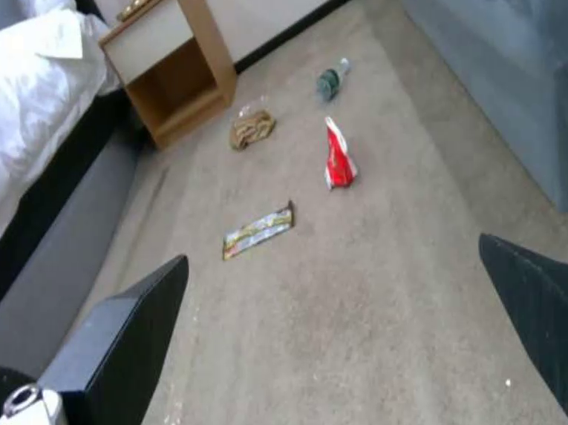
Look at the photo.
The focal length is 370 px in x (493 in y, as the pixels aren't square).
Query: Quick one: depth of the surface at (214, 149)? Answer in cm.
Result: That's 146.1cm.
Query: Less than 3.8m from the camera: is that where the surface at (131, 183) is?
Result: yes
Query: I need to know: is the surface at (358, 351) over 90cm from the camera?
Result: no
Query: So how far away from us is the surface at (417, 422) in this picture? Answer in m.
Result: About 0.469m.
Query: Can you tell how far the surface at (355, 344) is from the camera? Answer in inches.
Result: Looks like 23.4in.
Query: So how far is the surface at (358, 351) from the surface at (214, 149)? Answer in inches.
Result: I'd say 40.3in.
